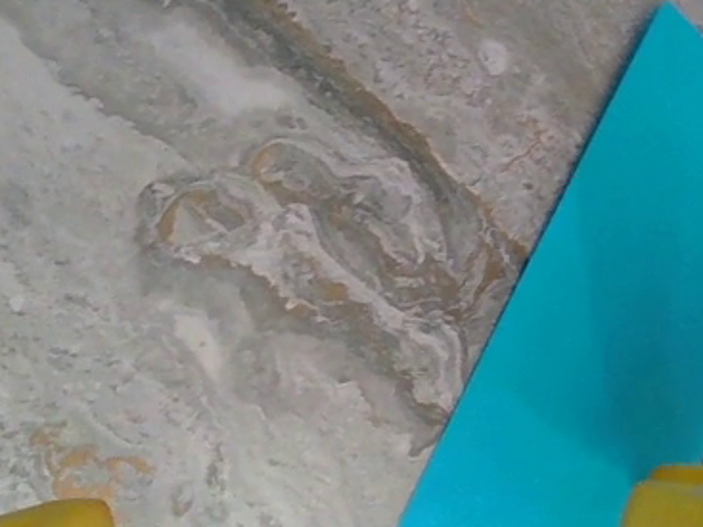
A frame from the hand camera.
what is distance of the paper at x=631, y=351 to the camera
(Unit: centimetres)
23.9 cm
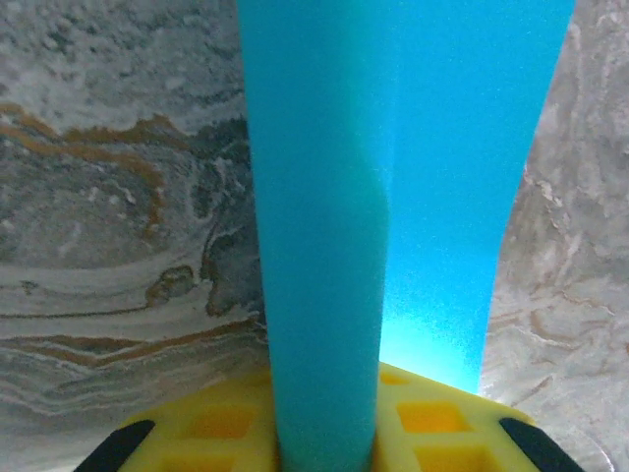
what is distance of the paper at x=324, y=246 to the camera
(Unit: centimetres)
4.4 cm
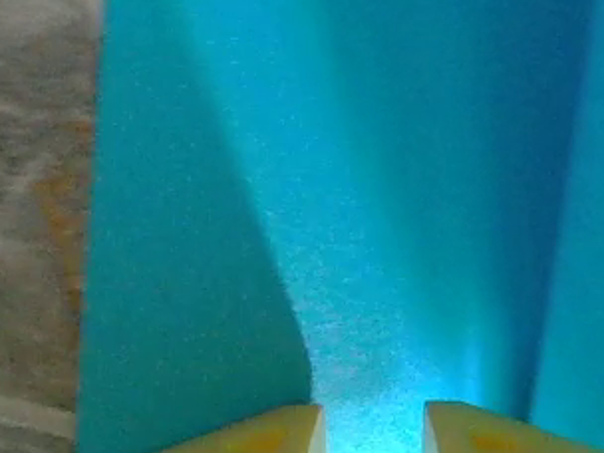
what is distance of the paper at x=368, y=74 to the camera
(Unit: centimetres)
6.9 cm
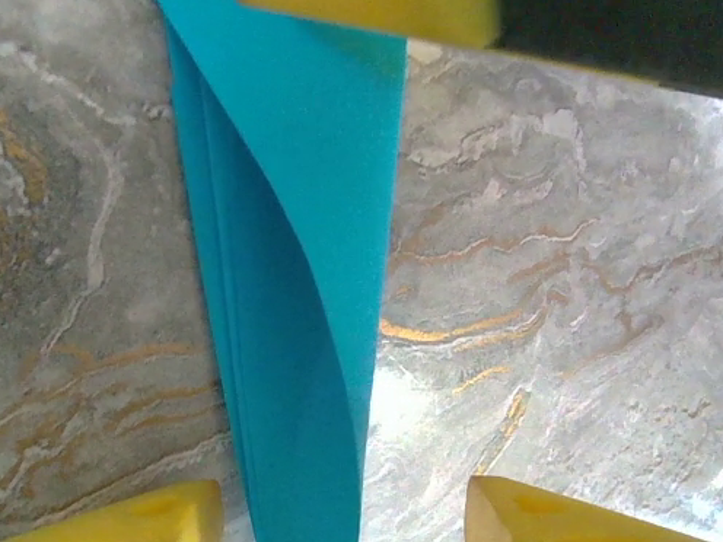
what is distance of the spot at pixel x=512, y=211 to the camera
(Unit: centimetres)
13.2 cm
